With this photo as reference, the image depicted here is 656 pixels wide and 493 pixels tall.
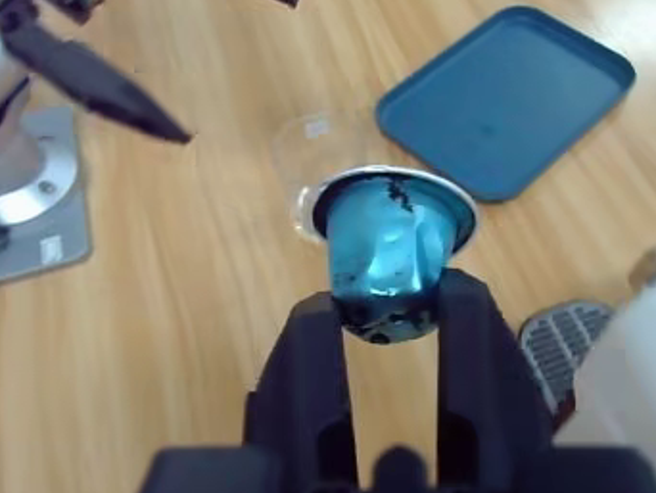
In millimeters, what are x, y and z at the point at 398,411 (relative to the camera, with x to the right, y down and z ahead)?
(51, 121, 404)

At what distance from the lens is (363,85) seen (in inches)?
23.70

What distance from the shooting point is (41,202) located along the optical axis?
52.3 centimetres

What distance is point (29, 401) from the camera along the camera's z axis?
0.442 metres

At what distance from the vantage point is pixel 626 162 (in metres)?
0.514

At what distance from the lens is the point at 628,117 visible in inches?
21.43

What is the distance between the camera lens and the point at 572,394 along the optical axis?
1.065 ft

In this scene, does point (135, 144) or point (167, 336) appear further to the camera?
point (135, 144)

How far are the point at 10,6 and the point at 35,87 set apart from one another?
1.342 ft

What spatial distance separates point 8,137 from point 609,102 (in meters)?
0.532

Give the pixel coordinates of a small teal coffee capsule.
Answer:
(390,240)

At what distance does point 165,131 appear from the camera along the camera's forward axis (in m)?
0.271

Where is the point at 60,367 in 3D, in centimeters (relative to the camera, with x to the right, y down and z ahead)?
(-20.4, 9.4, 45.6)

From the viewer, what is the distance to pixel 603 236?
1.545 ft

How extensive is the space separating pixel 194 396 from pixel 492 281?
25.0 centimetres

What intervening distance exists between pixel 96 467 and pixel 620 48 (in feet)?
2.055

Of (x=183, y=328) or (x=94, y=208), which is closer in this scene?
(x=183, y=328)

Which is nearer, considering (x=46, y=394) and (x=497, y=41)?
(x=46, y=394)
